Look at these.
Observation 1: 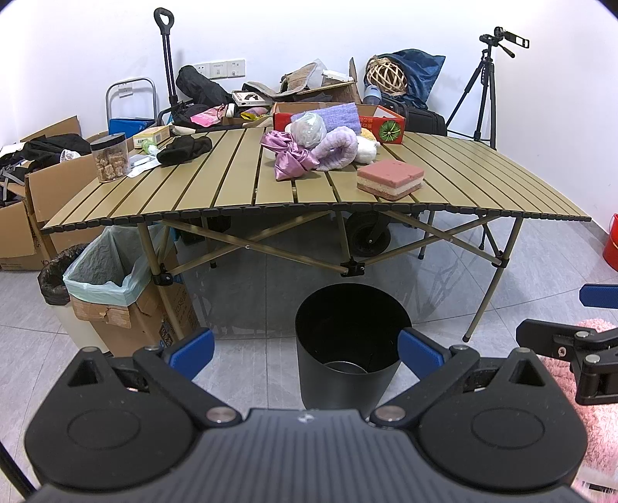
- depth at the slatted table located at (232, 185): 44.9 centimeters
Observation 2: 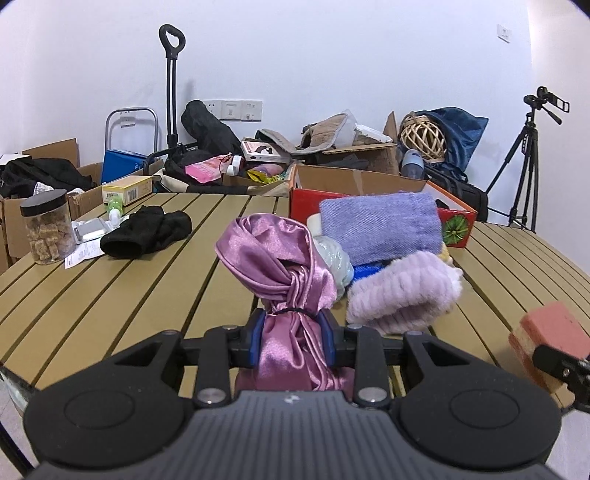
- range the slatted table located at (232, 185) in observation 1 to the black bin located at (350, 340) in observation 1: 44.2 centimeters
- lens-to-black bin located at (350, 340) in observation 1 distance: 66.7 centimeters
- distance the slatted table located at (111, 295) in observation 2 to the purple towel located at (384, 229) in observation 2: 31.4 centimeters
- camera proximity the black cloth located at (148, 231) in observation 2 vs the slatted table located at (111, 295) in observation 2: the slatted table
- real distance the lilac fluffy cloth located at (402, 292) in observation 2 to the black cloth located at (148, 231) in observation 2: 31.9 centimeters
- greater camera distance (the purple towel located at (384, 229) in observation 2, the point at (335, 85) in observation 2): the point at (335, 85) in observation 2
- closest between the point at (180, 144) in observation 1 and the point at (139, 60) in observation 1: the point at (180, 144) in observation 1
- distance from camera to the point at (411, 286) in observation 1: 100.0 centimeters
